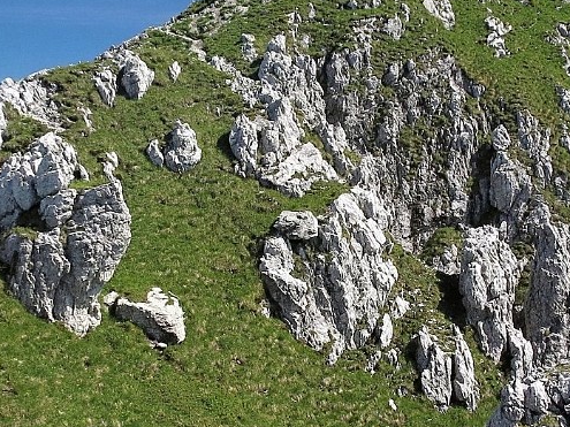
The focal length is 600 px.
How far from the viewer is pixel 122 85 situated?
61563mm

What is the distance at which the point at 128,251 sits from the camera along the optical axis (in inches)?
1786

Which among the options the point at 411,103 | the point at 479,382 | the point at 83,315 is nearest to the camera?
the point at 83,315

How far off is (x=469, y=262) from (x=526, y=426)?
32159 millimetres

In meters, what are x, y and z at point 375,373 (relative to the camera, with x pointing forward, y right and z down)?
(44.61, 7.17, 12.39)

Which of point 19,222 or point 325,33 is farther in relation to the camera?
point 325,33

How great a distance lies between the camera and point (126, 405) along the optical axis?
114ft

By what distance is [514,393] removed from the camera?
983 inches

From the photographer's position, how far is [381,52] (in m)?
73.4

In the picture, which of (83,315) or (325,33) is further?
(325,33)

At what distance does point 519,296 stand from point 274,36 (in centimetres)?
4154

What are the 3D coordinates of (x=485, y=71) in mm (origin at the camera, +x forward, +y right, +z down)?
(73313, 25269, -17572)

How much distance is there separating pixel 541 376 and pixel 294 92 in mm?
48917

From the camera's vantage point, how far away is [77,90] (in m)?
58.6

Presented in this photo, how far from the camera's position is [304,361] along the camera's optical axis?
43.2m

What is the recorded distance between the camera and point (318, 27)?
76174 mm

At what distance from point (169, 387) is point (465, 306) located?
28.8m

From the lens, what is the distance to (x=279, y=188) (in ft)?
180

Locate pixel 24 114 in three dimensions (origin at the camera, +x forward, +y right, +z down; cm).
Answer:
(5333, -2037, -767)

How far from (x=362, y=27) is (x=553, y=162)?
2863 centimetres

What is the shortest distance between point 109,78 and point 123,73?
6.03ft

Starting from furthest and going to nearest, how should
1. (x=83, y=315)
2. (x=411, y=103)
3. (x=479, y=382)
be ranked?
(x=411, y=103) > (x=479, y=382) > (x=83, y=315)
